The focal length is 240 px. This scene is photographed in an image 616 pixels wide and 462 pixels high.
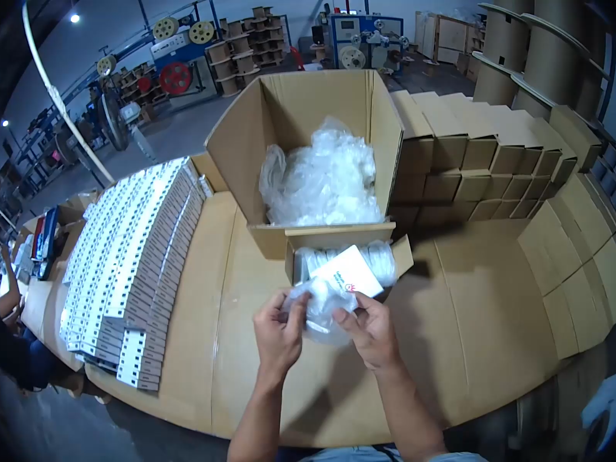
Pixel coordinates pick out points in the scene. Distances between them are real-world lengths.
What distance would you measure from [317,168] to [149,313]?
586 millimetres

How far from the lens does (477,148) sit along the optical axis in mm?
444

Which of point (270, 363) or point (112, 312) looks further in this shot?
point (112, 312)

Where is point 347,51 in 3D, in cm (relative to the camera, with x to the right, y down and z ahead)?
(63.7, -289.1, 297.5)

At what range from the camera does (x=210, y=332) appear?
53.6 cm

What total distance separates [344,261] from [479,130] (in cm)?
44.9

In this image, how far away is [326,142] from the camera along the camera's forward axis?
2.041ft

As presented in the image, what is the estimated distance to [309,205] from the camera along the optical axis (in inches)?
22.65

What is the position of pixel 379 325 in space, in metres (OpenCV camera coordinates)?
(0.097, 0.128, 0.295)

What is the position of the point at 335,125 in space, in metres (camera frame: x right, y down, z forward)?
(0.076, -0.290, 0.607)

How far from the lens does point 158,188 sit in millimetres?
627

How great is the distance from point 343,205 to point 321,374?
0.412 m

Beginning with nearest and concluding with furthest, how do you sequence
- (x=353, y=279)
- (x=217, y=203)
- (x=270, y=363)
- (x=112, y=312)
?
1. (x=270, y=363)
2. (x=353, y=279)
3. (x=112, y=312)
4. (x=217, y=203)

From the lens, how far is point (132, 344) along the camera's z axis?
433 mm

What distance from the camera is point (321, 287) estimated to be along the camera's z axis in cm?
30.2

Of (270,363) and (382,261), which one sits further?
(382,261)

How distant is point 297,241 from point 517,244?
0.691 metres

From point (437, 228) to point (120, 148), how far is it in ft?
6.060

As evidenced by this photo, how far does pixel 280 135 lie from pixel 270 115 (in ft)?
0.241

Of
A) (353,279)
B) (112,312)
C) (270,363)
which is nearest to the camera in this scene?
(270,363)

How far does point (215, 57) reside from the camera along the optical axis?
339.2cm

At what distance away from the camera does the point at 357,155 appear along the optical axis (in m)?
0.596
